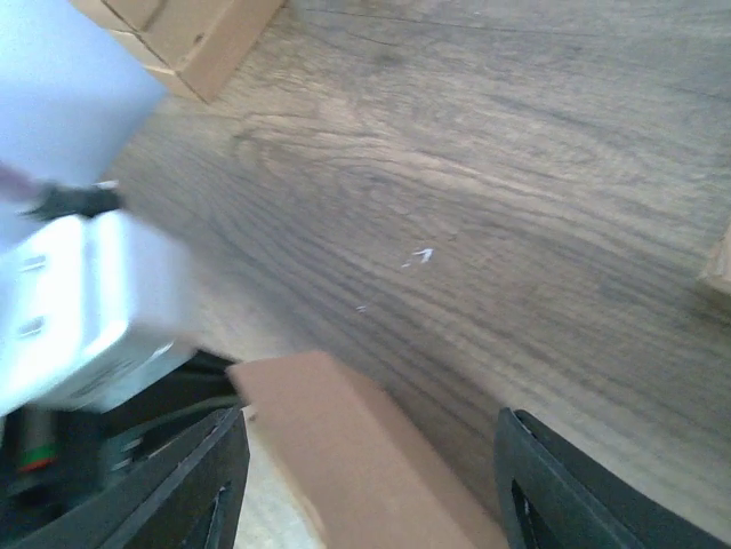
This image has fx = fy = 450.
**Let me know the depth of the spot at (27, 499).**
about 12.2 cm

**How far back from the lens is the spot at (548, 135)?**
about 32.8 cm

**I'd like the distance from the camera to the spot at (313, 456).**
about 17.8 cm

**Are the camera and the spot at (177, 426) separated by more than 40 cm?**
no

